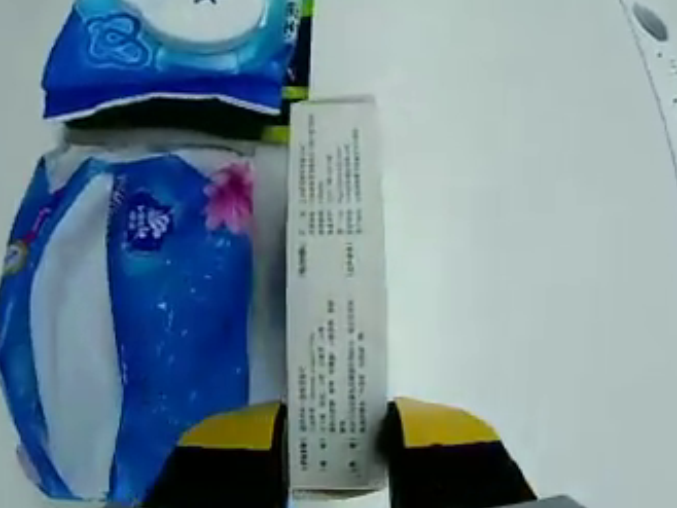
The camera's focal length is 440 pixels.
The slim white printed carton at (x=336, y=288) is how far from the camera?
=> 11 cm
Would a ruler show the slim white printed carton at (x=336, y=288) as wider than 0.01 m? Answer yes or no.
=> yes
